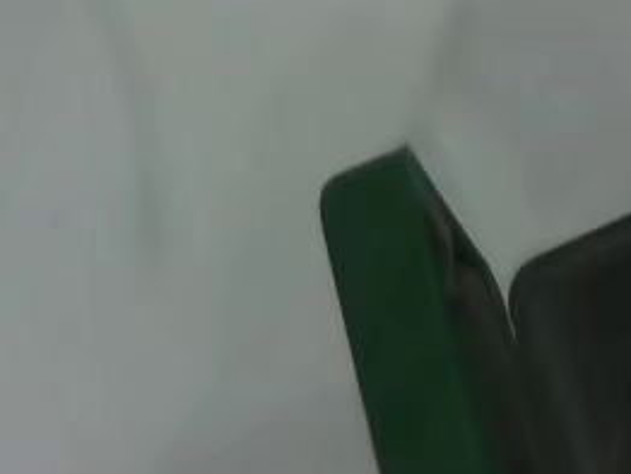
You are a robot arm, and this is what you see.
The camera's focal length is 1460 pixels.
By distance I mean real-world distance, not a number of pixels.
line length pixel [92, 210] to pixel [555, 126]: 11.5 centimetres
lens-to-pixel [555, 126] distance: 29.8 centimetres
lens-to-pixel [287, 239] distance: 32.0 centimetres
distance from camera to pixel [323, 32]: 33.3 centimetres
